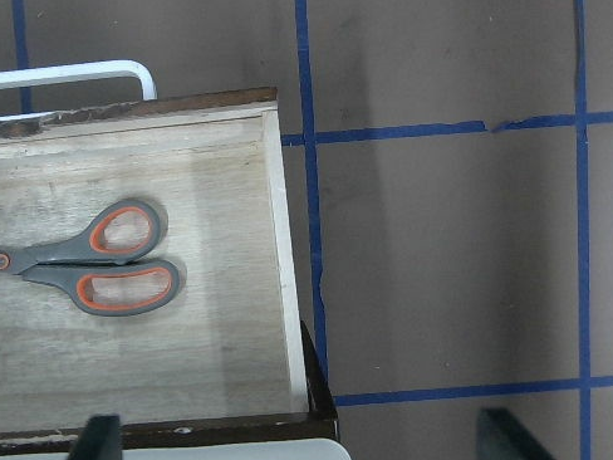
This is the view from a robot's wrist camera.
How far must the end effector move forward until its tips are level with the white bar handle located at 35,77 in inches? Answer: roughly 9.2 in
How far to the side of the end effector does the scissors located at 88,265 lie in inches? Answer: 5.0 in left
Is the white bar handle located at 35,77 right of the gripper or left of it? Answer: left
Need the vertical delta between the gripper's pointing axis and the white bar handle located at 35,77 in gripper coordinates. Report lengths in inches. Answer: 4.9 in up
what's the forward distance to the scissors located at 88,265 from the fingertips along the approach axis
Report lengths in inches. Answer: roughly 9.8 in
